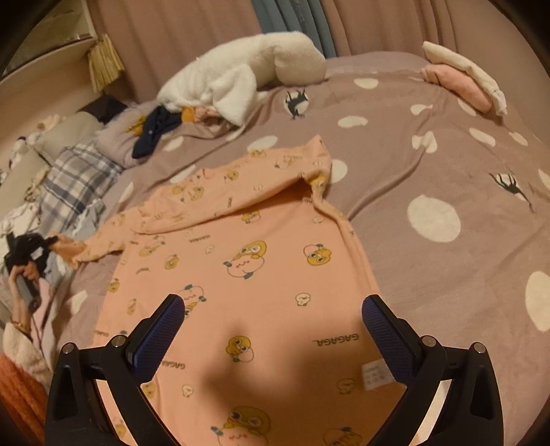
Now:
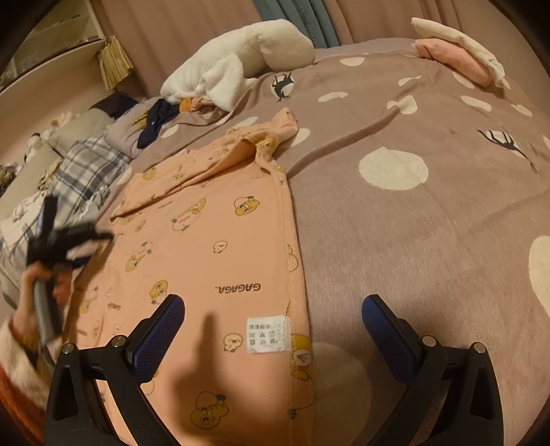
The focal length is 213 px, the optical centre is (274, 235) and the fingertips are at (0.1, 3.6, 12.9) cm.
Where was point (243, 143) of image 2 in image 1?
[296, 180]
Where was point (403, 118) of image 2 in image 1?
[429, 158]
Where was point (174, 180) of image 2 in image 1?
[206, 209]
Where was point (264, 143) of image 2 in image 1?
[318, 183]
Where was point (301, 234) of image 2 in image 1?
[378, 284]
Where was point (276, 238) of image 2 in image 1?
[359, 289]
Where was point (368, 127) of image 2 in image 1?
[407, 172]
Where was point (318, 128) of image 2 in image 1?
[353, 163]
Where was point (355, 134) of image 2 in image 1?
[398, 179]
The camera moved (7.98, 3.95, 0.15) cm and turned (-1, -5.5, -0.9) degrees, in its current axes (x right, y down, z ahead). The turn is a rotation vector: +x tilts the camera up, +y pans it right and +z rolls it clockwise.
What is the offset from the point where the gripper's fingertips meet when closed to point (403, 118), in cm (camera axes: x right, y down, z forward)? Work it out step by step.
Match in image 1: (429, 158)
Lens distortion: too large to triangulate
Depth by eye ≈ 20.3 cm
Right of the camera ≈ 16.5 cm
Down from the camera ≈ -14.9 cm
Offset = (right, down, depth) − fingertips = (16.5, -14.9, 20.3) − (0.1, 3.6, 12.9) = (16.4, -18.5, 7.4) cm
Between the fingers? no
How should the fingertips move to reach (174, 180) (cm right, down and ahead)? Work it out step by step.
Match in image 1: (206, 209)
Lens distortion: too large to triangulate
Depth by eye ≈ 27.9 cm
Right of the camera ≈ -14.7 cm
Down from the camera ≈ -8.0 cm
Offset = (right, down, depth) − fingertips = (-14.7, -8.0, 27.9) − (0.1, 3.6, 12.9) = (-14.8, -11.6, 15.0) cm
Between the fingers? no
